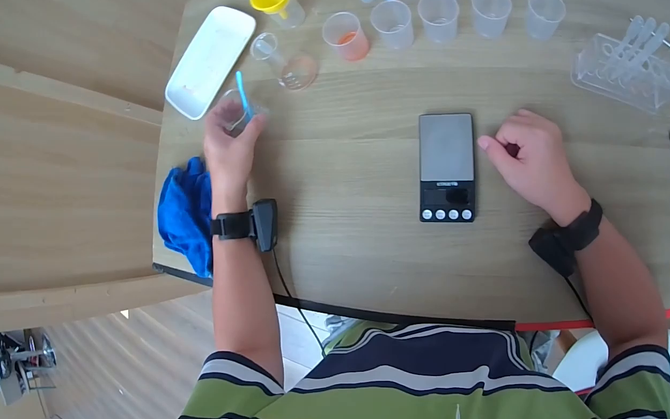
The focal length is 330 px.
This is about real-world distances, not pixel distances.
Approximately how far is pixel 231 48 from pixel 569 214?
0.568 m

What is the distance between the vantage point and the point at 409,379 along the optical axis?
29.6 centimetres

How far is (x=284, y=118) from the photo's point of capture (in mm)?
490

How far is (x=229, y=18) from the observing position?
0.507 meters

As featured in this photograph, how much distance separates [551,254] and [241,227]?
403 mm

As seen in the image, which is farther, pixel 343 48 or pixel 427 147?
pixel 343 48

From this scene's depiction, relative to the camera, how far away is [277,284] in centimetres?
47.4

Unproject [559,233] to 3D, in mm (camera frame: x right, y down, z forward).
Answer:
(265, 36, 324)

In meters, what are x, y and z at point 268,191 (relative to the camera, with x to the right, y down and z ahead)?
(-0.103, -0.028, 0.501)

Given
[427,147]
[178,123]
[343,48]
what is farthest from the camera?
[178,123]

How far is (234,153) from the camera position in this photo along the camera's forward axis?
1.395 feet

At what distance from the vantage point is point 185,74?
554 mm

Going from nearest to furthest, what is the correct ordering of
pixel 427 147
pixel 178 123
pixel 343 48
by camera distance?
pixel 427 147, pixel 343 48, pixel 178 123

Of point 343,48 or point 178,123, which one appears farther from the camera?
point 178,123

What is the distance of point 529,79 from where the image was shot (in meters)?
0.361

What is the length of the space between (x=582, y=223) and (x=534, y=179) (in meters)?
0.081

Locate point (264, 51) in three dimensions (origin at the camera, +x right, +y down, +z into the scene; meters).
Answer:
(-0.089, -0.197, 0.374)

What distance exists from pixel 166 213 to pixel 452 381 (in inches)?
19.36

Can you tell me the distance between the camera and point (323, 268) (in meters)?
0.463

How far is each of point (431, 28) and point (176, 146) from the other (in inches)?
19.29

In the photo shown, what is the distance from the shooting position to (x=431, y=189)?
40.3 cm

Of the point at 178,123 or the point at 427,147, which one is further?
the point at 178,123

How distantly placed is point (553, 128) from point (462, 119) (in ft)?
0.388
